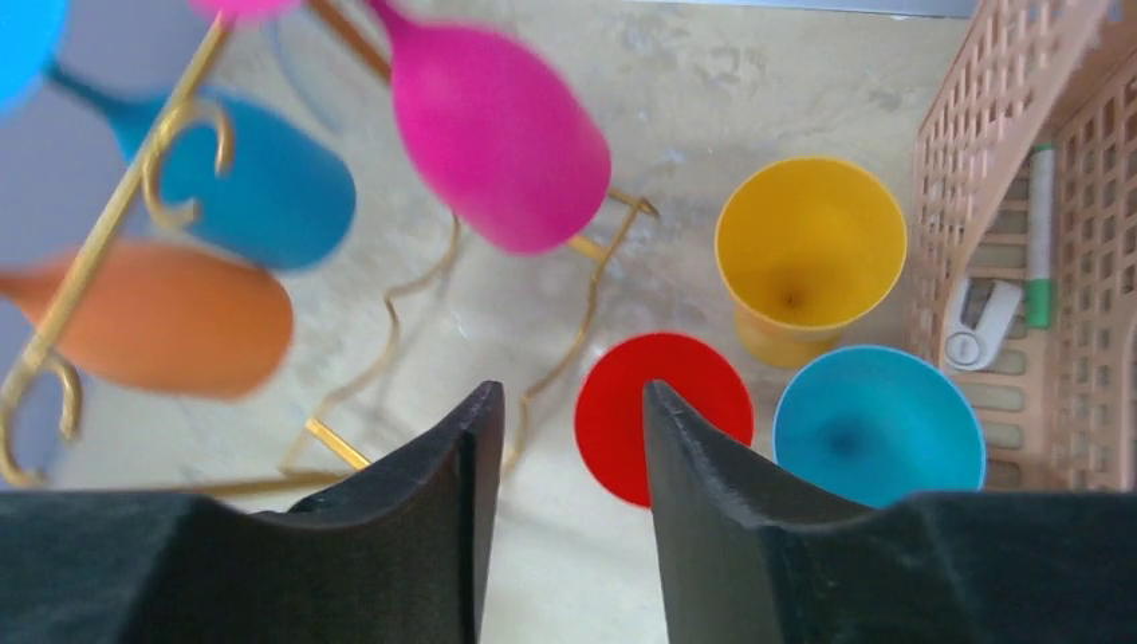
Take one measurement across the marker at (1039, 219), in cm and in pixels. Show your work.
Actual size ≈ 12.2 cm
Endpoints: (1038, 328), (1041, 145)
Size in pixels = sqrt((1041 - 1038)^2 + (328 - 145)^2) = 183 px
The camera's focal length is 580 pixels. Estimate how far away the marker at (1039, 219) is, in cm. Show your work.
Depth = focal length * actual size / size in pixels = 580 * 12.2 / 183 = 38.7 cm
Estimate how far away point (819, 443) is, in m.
0.322
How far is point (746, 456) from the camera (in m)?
0.094
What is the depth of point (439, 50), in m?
0.208
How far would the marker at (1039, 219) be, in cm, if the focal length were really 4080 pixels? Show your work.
Depth = focal length * actual size / size in pixels = 4080 * 12.2 / 183 = 272.0 cm
